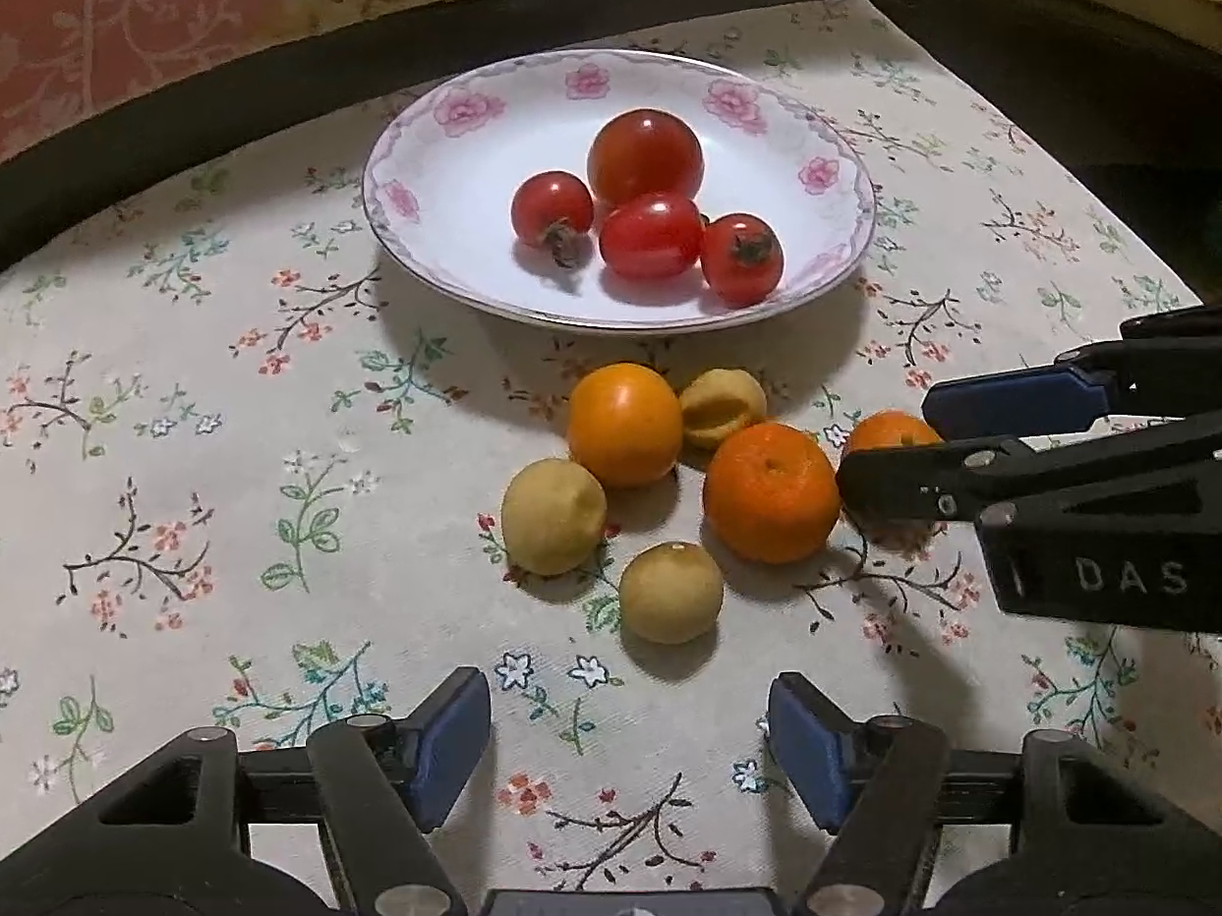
Would sliding the small red tomato at <742, 258> leftward in the image start closing the horizontal gap to the small yellow-brown fruit at <551, 515>?
yes

Which direction should the small red tomato at <742, 258> be nudged, left or right, to bring it sideways toward the small yellow-brown fruit at <551, 515> in the picture?
left

